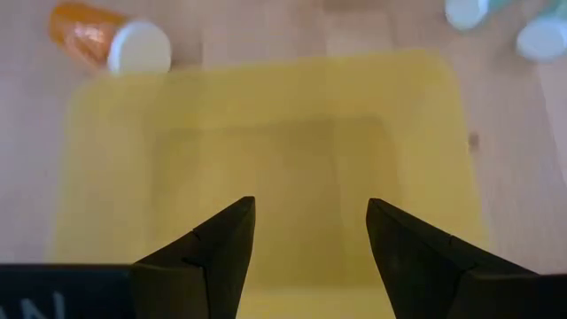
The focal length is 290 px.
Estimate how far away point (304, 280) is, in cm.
18.0
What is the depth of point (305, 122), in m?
0.200
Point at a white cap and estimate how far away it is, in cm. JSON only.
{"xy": [140, 47], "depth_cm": 18.7}
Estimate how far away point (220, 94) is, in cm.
21.0
